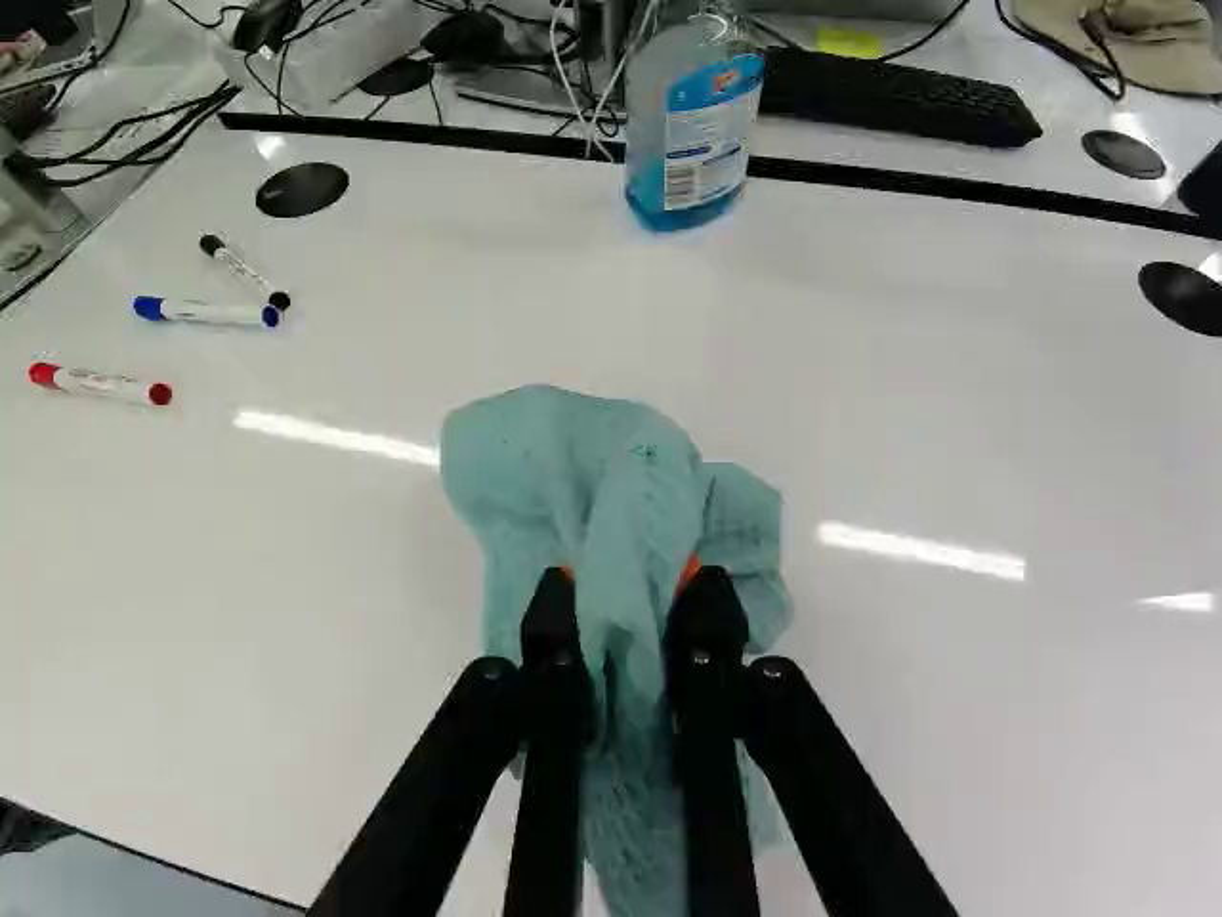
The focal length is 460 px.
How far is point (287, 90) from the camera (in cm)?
48.8
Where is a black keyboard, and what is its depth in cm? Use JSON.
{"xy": [812, 86], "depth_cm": 46.8}
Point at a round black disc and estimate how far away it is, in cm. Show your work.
Pixel: (302, 190)
Edges: (259, 204), (346, 175)
Apparent size = sqrt((346 - 259)^2 + (204 - 175)^2) = 92 px
Actual size: about 8.6 cm
Depth = focal length * actual size / apparent size = 460 * 8.6 / 92 = 43.0 cm
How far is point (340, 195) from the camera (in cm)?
44.0
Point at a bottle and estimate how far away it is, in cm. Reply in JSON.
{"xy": [694, 65], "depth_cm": 31.3}
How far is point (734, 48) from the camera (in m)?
0.314
